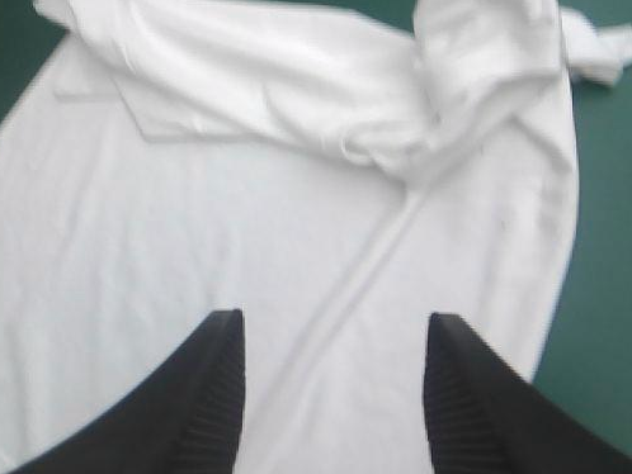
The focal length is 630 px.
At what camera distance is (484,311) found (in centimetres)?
39.2

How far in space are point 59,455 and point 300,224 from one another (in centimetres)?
36.7

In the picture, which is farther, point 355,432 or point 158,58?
point 158,58

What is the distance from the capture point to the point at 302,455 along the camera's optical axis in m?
0.402

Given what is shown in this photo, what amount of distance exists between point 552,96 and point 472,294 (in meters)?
0.134

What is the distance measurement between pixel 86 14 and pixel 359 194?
0.874ft

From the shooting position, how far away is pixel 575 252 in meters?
0.386

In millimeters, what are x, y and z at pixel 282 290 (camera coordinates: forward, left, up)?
(432, 23, -37)

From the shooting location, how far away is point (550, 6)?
38.3 centimetres

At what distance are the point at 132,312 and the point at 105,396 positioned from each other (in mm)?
59

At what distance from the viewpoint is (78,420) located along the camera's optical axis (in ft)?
1.499

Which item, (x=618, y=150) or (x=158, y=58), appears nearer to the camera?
(x=618, y=150)

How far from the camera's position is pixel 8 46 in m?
0.577

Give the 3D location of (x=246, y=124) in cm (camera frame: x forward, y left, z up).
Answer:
(46.7, 5.2, 8.5)

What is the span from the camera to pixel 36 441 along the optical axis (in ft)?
1.517

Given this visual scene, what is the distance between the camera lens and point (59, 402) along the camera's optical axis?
18.34 inches

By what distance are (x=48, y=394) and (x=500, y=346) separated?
12.56 inches

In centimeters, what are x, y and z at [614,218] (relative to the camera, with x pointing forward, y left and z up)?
(38.4, -18.3, 1.1)

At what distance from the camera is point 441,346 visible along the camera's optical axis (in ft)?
0.353

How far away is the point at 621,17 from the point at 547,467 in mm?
424

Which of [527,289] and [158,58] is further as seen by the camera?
[158,58]
